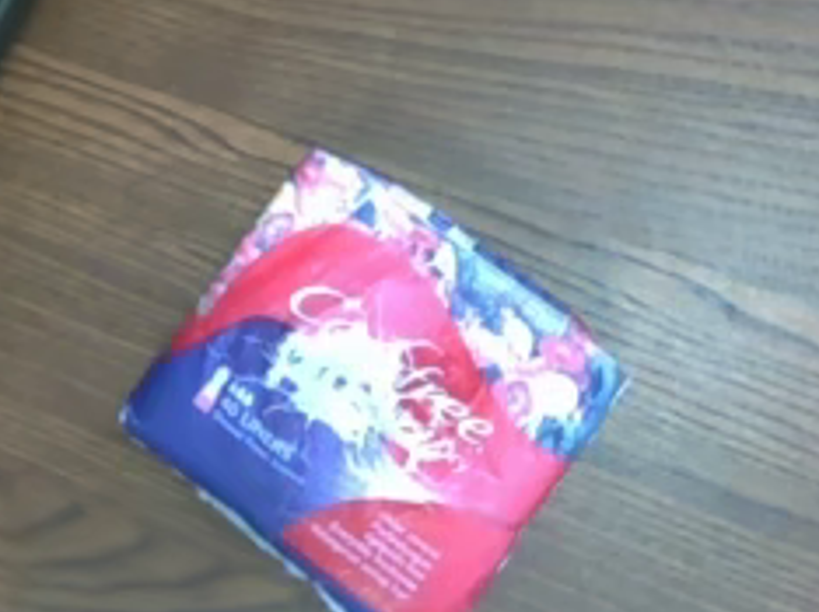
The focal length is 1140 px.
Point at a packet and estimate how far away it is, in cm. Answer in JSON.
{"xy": [383, 396], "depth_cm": 36.9}
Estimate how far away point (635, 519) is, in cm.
40.8
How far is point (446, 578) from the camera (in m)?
0.367
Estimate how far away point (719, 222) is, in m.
0.420
